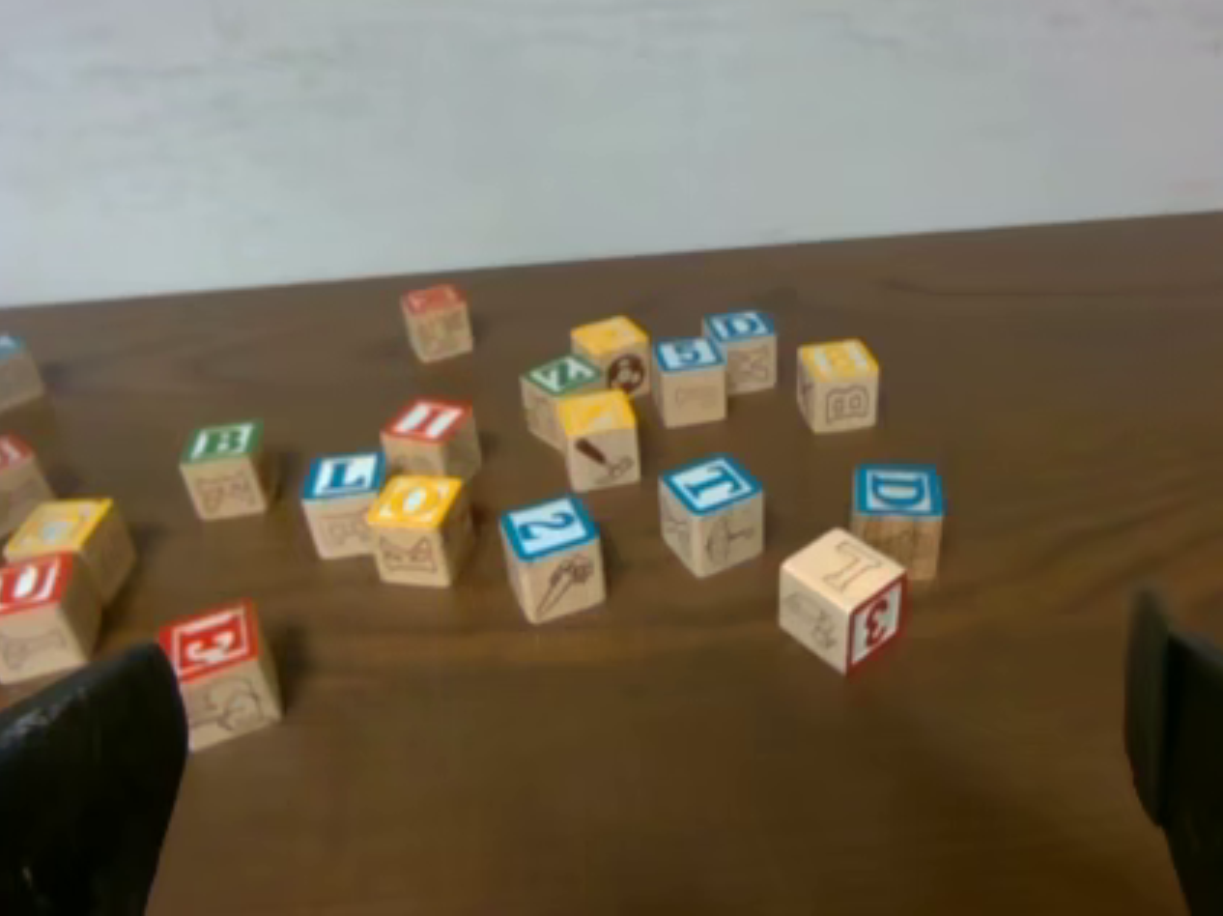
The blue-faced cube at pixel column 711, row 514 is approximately 1.6 inches in width.
